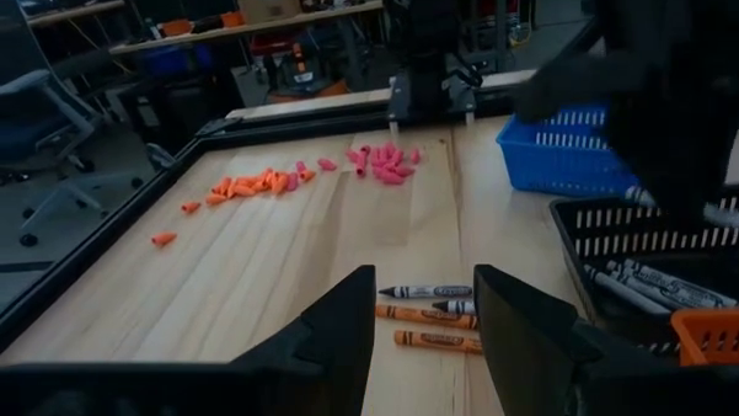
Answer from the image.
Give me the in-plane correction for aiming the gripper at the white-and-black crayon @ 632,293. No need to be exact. 146 millimeters right, 82 millimeters down
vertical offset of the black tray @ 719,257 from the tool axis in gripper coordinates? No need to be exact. 71 millimeters down
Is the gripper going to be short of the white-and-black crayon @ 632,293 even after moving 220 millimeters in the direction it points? No
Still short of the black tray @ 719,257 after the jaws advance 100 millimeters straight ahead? Yes
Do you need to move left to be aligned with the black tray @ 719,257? No
